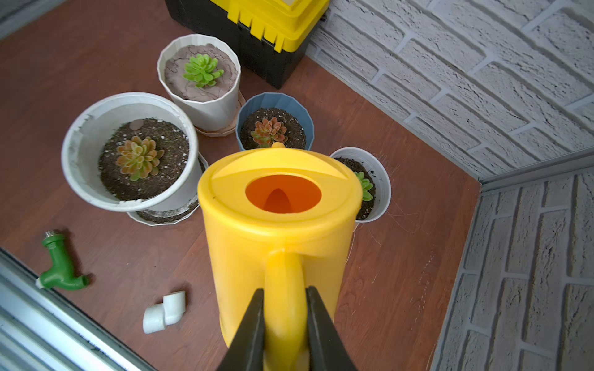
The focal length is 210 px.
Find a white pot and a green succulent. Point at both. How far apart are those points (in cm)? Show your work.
White pot: at (124, 107), depth ≈ 32.3 cm
Green succulent: at (201, 66), depth ≈ 36.2 cm
Difference in the image plane ≈ 13.0 cm
Depth difference = 36.2 - 32.3 = 3.9 cm
Straight-line distance = sqrt(difference in the image plane^2 + depth difference^2) = sqrt(13.0^2 + 3.9^2) = 13.6 cm
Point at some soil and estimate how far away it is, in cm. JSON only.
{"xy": [295, 134], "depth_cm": 40.2}
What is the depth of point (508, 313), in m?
0.400
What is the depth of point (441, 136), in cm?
57.4
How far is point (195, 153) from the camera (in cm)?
31.0
